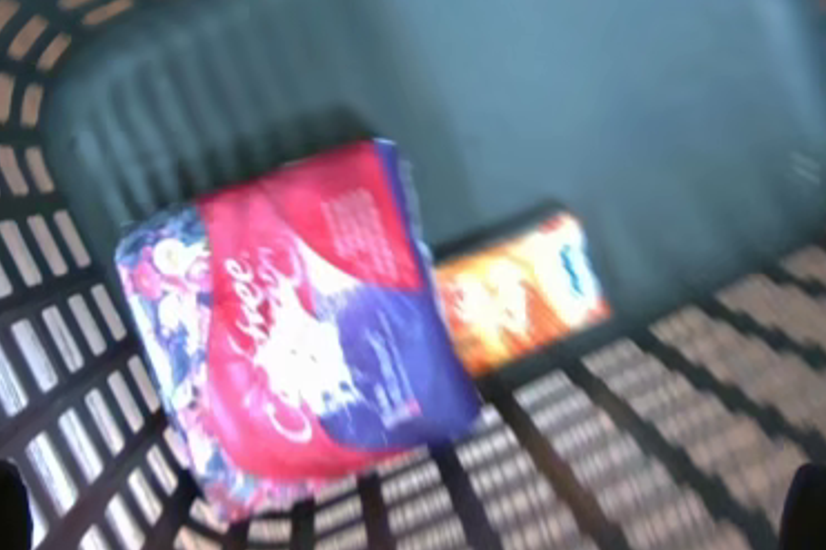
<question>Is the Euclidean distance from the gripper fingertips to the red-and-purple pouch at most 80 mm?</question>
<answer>no</answer>
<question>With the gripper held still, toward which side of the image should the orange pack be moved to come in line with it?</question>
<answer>left</answer>
